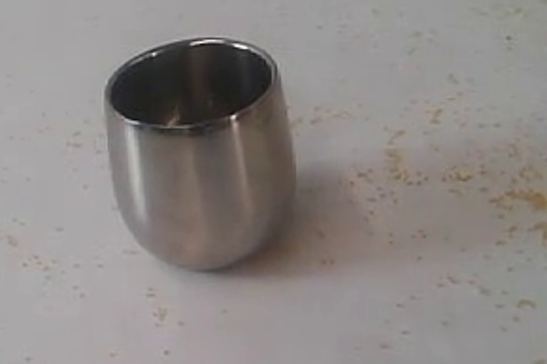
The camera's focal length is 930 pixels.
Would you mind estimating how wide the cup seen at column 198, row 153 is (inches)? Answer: Around 2.7 in.
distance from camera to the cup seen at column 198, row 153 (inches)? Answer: Around 13.0 in.
